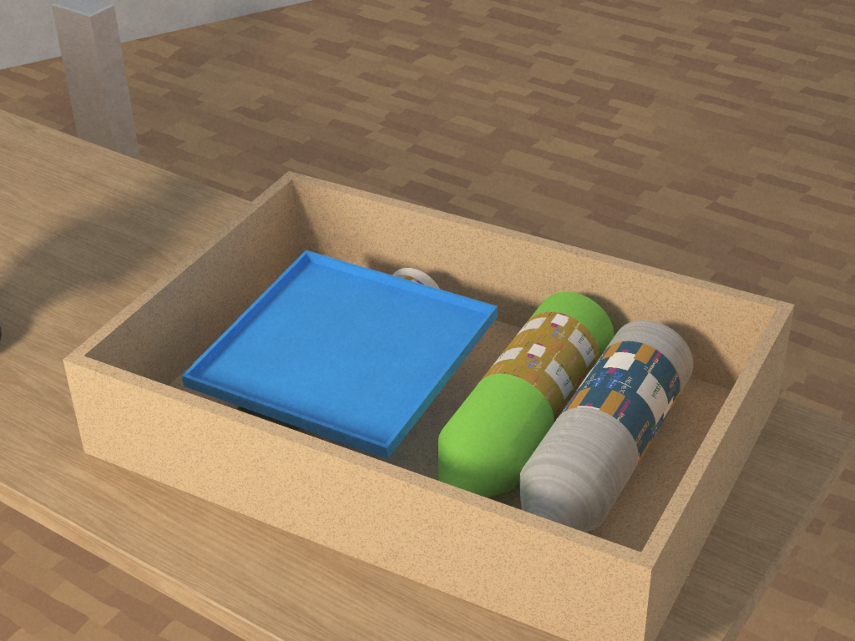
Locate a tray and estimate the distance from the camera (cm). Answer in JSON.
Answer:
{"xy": [343, 351], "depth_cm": 138.5}

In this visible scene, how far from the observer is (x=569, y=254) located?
4.726ft

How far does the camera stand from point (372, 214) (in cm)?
154.4

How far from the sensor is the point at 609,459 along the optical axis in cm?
124.1

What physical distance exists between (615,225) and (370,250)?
184.8cm

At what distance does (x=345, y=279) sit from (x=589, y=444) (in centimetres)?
37.2

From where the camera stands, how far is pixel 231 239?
4.903 ft

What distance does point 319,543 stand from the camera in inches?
50.03

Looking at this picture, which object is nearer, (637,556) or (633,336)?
(637,556)

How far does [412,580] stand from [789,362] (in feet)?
6.05

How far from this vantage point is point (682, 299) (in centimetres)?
140.1

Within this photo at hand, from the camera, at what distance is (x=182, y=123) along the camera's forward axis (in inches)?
150.25

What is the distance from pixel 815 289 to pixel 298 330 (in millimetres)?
1979

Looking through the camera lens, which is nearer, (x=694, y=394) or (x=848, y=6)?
(x=694, y=394)

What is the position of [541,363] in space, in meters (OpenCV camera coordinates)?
(0.112, 0.042, 1.339)

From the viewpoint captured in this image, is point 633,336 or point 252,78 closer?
point 633,336

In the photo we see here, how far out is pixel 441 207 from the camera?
11.249ft

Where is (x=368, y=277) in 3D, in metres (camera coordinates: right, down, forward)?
(-0.064, -0.047, 1.476)
